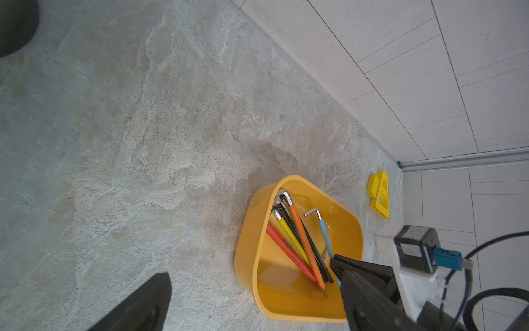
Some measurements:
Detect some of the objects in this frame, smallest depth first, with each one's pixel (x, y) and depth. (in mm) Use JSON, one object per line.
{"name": "yellow plastic bin", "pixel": [279, 289], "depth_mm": 296}
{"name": "orange hex key", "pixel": [299, 225], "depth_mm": 303}
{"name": "yellow hex key", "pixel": [297, 247], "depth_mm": 320}
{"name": "yellow plastic holder", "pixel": [377, 188], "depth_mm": 536}

